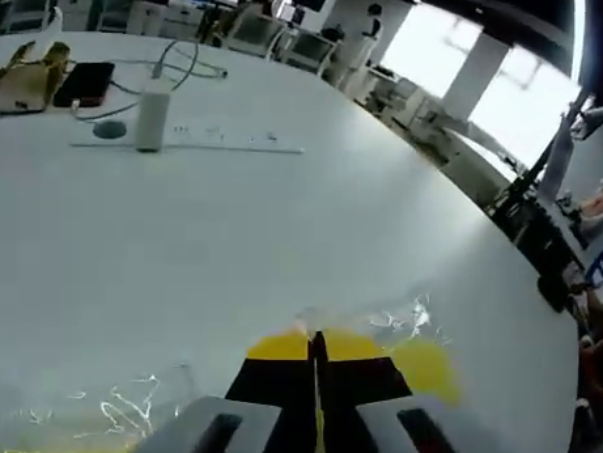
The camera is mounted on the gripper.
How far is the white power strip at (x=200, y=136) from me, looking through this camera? Close to 29.7 centimeters.
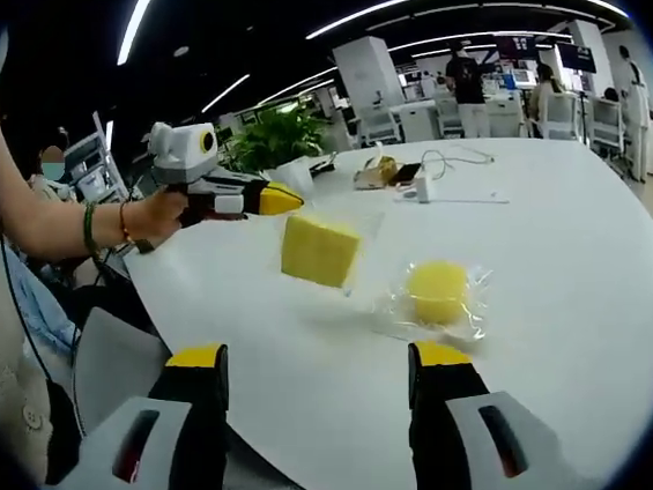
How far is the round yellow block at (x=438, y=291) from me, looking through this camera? Close to 26.6 centimeters.
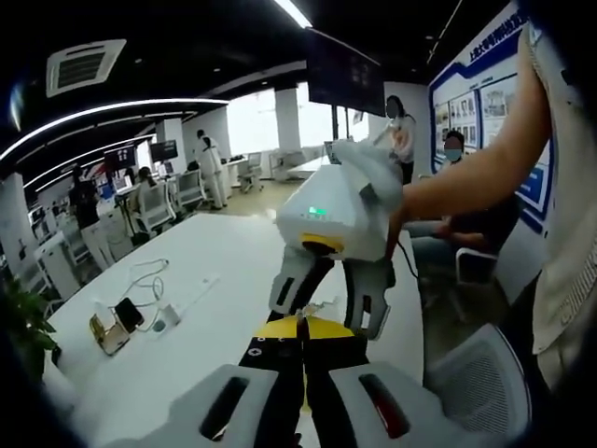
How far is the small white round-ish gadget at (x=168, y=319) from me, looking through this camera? Close to 37.1 centimeters.
